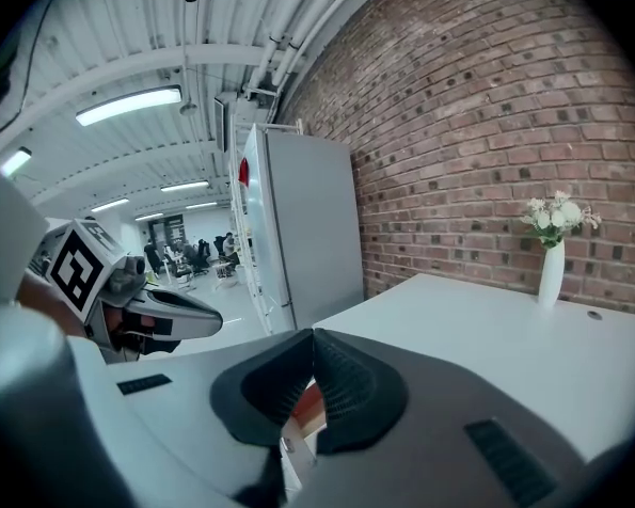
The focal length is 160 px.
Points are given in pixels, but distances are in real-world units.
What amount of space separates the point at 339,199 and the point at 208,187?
4266mm

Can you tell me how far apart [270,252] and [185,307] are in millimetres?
552

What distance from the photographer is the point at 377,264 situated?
0.972 m

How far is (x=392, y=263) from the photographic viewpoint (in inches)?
34.36

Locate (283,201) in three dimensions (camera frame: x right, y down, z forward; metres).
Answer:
(-0.152, -0.236, 0.695)

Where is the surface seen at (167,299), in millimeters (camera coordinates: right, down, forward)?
(-186, 56, 153)

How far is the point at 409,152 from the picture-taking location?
63.1 cm

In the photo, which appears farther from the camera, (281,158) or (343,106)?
(343,106)

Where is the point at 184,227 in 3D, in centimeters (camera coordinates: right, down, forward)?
(-344.3, -68.9, 346.9)

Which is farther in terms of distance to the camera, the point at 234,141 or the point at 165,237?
the point at 165,237

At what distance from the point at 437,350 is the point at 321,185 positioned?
80.1 centimetres

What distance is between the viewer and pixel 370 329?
409mm

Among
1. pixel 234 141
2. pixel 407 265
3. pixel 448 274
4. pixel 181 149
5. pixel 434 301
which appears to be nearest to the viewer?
pixel 434 301

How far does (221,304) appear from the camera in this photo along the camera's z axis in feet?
7.892

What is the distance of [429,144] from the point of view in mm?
540

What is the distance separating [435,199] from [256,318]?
2171 mm

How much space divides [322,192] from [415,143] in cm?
50.5

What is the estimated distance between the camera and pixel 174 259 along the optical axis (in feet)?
10.203

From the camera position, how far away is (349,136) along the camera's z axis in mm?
919

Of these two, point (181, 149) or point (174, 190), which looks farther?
point (174, 190)

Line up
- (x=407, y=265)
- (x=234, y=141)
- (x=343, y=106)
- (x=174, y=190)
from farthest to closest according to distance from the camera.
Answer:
(x=174, y=190)
(x=234, y=141)
(x=343, y=106)
(x=407, y=265)

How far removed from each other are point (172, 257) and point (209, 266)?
98.9cm

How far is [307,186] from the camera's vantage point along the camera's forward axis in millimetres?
751
